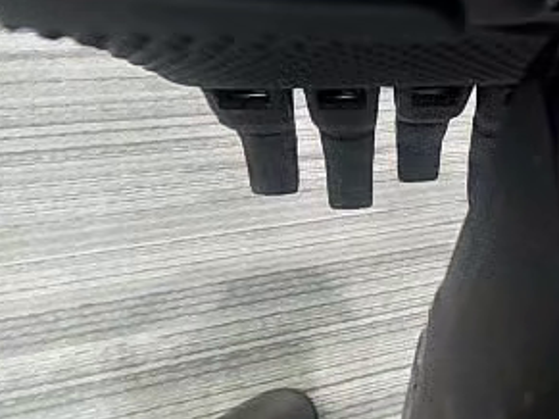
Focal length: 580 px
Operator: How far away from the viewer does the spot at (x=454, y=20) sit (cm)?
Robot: 6.4 centimetres or so.
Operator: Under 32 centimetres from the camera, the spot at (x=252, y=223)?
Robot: Nope
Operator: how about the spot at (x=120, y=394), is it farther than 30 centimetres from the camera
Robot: Yep
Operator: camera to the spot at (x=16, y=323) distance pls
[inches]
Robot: 23.0 inches.
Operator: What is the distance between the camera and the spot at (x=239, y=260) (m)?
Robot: 0.596 metres or so.
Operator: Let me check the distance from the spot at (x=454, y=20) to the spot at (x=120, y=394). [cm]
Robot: Roughly 56.8 centimetres in a straight line.
